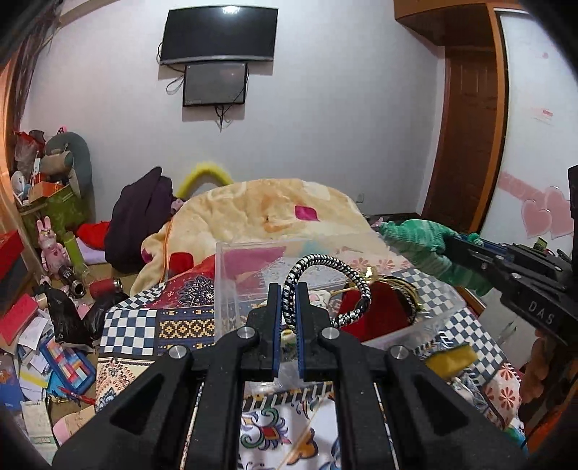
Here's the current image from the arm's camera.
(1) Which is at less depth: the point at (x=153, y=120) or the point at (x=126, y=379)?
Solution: the point at (x=126, y=379)
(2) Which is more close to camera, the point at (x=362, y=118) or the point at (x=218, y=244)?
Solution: the point at (x=218, y=244)
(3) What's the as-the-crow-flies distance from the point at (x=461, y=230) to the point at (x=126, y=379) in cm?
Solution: 232.9 centimeters
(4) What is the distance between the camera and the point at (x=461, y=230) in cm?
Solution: 162.5 centimeters
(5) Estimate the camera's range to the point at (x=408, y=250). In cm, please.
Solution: 14.2 centimeters
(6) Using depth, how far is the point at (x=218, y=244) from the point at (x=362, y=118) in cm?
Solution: 171.4 centimeters
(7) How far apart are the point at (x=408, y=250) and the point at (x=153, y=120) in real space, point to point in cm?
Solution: 155.4 centimeters
